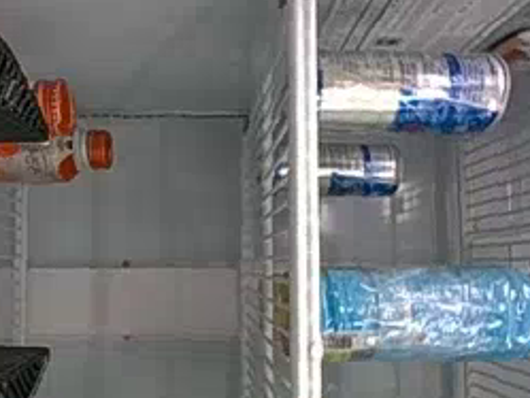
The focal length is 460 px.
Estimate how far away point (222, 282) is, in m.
0.58
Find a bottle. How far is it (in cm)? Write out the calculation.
Location: (439, 313)
Opposite edges: (456, 269), (458, 358)
Apparent size = sqrt((458 - 456)**2 + (358 - 269)**2) = 89 px
Physical size ~ 5.8 cm
Distance = focal length * physical size / apparent size = 460 * 5.8 / 89 = 30.0 cm
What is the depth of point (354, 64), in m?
0.29
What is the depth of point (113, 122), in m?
0.58
